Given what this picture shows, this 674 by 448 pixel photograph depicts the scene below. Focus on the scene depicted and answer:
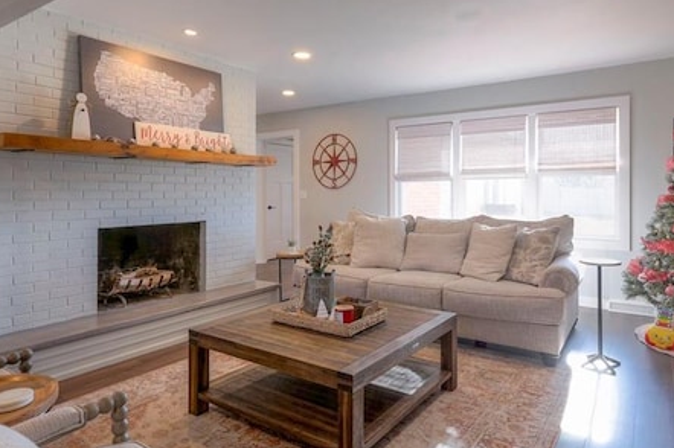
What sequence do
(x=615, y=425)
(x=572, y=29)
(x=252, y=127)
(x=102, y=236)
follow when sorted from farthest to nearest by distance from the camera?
(x=252, y=127)
(x=102, y=236)
(x=572, y=29)
(x=615, y=425)

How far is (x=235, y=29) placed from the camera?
3.23m

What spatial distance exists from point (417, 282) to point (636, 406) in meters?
1.58

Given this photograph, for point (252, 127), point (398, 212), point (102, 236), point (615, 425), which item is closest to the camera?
point (615, 425)

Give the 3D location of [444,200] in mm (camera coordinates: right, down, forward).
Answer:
(1335, -299, 5165)

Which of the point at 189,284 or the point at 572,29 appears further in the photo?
the point at 189,284

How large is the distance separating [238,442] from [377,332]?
82 centimetres

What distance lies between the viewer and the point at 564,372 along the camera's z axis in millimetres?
2735

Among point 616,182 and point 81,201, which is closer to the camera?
point 81,201

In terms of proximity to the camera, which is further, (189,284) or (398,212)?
(398,212)

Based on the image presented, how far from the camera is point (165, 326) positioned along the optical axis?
11.4ft

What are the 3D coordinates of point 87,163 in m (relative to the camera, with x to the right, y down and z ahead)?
(-1.80, -0.45, 3.30)

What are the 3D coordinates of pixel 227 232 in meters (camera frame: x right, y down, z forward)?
(-1.04, 0.07, 4.34)

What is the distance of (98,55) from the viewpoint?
10.7 ft

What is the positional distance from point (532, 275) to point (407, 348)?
150 cm

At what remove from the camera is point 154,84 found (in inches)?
141

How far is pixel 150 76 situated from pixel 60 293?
1.75 metres

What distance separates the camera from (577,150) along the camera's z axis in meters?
4.15

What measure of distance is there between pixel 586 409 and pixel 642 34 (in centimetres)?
277

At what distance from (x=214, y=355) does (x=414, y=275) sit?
1.64m

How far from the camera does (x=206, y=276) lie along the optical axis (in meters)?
4.15

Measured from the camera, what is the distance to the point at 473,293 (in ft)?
10.2

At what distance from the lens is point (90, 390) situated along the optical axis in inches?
109
